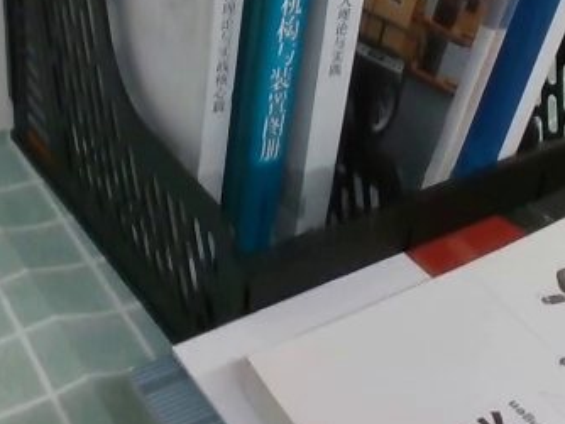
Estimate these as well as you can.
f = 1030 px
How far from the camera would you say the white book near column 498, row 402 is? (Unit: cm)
36.6
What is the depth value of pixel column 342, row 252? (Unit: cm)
43.2
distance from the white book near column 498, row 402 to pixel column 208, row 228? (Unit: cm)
13.5
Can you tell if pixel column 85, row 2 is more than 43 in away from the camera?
No.
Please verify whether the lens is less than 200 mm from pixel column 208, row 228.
No.
